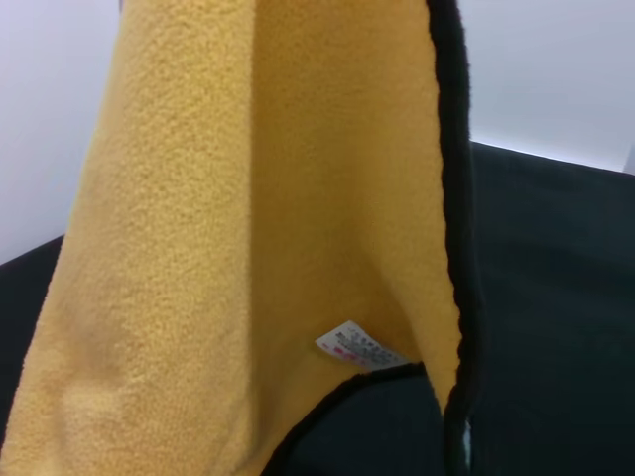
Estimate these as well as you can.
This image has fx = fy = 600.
> Could you estimate how far the surface at (557, 235) is from the camera in cm? Leave out the unit.
55.9
> How far away does the surface at (574, 141) sit from the point where this was shot in cm? Leave out the unit.
73.7
> Depth estimate for the surface at (512, 145), please. [cm] Leave out the unit.
76.5
> how far between the surface at (557, 235) and the surface at (512, 145)
[cm] Leave out the unit.
23.8
> Less than 20 cm from the camera: is that where the surface at (536, 292) is?
No.
> Estimate depth: the surface at (81, 22). [cm] Leave out the unit.
42.2
